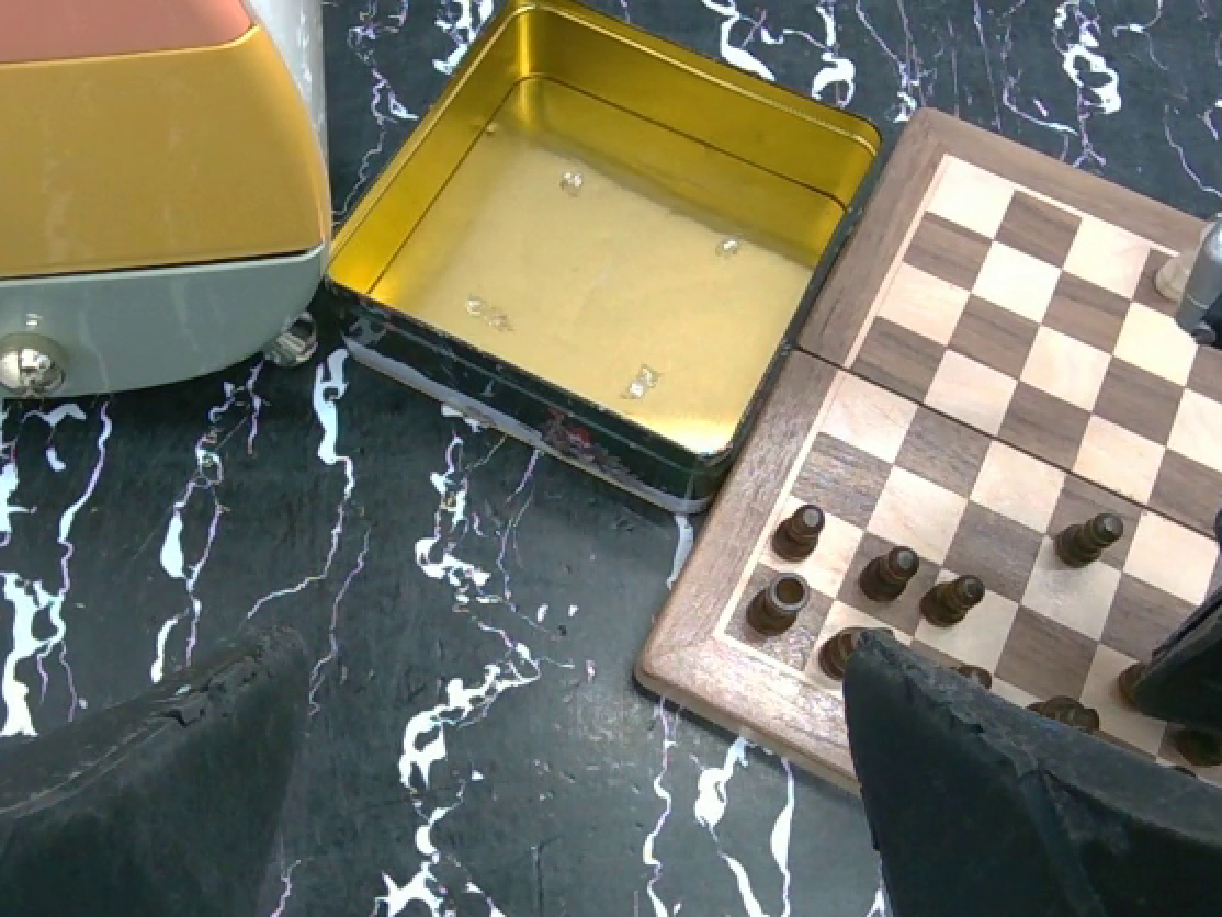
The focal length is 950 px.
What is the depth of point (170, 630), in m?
0.357
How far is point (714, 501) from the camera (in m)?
0.372
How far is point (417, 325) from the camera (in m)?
0.341
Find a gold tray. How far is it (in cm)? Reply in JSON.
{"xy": [595, 220], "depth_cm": 41.9}
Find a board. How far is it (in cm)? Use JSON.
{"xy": [1003, 404], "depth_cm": 37.0}
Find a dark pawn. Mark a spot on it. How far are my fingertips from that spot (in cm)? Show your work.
Where the fingertips would meet: at (572, 649), depth ≈ 14.9 cm
Dark pawn: at (1087, 536), depth ≈ 33.5 cm
Ahead = object depth - fingertip depth = 33.5 - 14.9 = 18.6 cm
Right of the fingertips ≈ 18.0 cm
Down from the fingertips ≈ -1.8 cm
Straight-line distance = √(ahead² + right² + down²) = √(18.6² + 18.0² + (-1.8)²) = 25.9 cm
